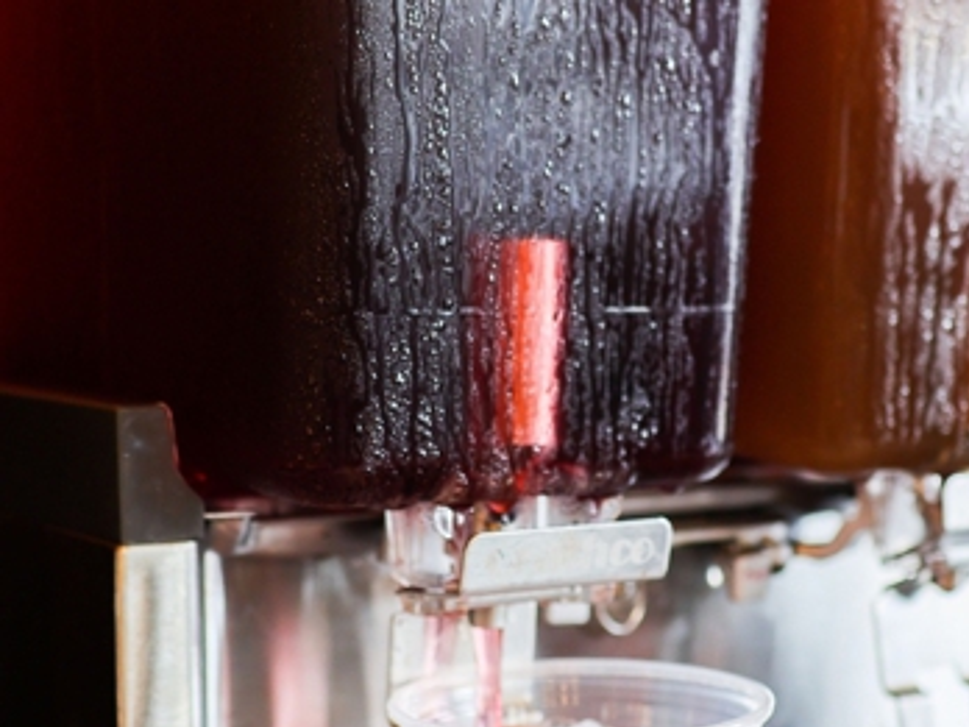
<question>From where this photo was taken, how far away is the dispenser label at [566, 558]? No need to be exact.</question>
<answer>Approximately 77 cm.</answer>
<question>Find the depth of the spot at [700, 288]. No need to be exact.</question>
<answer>That's 79 cm.</answer>
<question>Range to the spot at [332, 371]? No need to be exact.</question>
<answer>The camera is 73 cm from the spot at [332, 371].</answer>
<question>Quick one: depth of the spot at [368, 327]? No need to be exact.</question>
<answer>It's about 73 cm away.</answer>
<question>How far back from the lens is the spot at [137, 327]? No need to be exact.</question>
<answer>Somewhere near 77 cm.</answer>
